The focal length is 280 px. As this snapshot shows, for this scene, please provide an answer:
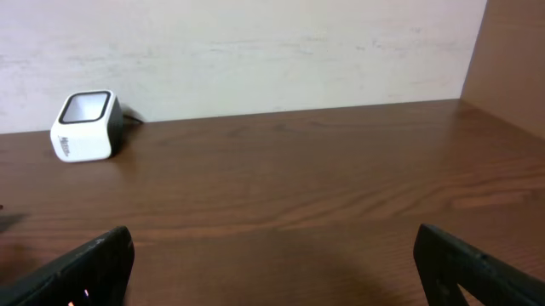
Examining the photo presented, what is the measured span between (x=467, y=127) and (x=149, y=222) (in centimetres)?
58.2

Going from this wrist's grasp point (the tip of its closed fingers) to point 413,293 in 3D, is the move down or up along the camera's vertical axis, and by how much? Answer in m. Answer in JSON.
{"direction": "down", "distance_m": 0.094}

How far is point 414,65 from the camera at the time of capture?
1.949ft

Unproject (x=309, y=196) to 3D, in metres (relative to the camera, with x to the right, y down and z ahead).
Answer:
(0.053, 0.060, 0.369)

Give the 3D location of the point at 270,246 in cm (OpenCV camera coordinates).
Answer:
(0.0, 10.3, 29.9)

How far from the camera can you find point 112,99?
491mm

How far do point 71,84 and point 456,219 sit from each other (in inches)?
26.86

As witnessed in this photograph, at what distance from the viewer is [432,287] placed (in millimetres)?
87

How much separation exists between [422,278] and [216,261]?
0.762ft

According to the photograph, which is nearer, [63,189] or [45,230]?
[45,230]

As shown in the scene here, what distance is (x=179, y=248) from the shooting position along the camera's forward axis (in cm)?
30.1

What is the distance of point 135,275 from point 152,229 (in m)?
0.063

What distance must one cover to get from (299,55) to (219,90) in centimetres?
17.9

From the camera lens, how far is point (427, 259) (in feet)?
0.290

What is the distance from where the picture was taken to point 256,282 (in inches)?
10.34

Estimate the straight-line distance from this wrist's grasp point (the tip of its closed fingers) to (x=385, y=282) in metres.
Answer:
0.215

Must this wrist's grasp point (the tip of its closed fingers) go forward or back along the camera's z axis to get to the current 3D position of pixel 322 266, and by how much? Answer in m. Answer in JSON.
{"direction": "forward", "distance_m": 0.181}

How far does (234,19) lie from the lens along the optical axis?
0.512 m

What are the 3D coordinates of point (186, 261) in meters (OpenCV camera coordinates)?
(-0.087, 0.115, 0.287)

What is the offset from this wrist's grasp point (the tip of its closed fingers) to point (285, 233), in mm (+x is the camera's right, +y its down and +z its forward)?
(18, 59, 221)

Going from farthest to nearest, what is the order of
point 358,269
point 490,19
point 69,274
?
1. point 490,19
2. point 358,269
3. point 69,274

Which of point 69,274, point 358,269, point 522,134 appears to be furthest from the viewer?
point 522,134

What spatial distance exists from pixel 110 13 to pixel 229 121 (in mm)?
288

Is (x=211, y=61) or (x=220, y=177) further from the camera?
(x=211, y=61)

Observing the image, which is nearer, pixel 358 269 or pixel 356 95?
pixel 358 269

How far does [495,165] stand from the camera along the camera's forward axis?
1.372 ft

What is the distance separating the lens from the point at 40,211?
0.361 metres
